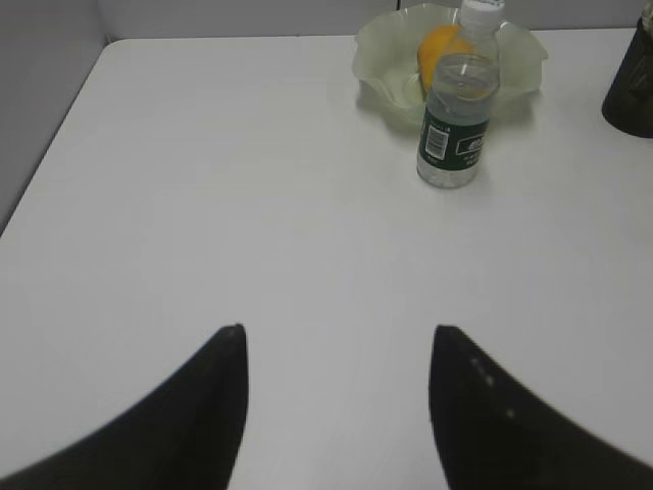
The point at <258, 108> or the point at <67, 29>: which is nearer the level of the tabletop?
The point at <258, 108>.

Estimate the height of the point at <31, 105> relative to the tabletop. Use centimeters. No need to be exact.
5 cm.

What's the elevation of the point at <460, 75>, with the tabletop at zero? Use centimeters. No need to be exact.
12 cm.

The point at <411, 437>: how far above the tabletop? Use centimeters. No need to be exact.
0 cm.

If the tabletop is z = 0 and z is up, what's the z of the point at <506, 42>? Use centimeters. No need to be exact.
4 cm.

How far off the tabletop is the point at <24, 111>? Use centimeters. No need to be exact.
5 cm.

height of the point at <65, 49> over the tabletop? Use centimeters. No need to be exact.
5 cm.

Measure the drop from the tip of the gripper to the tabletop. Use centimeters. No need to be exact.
22 cm.

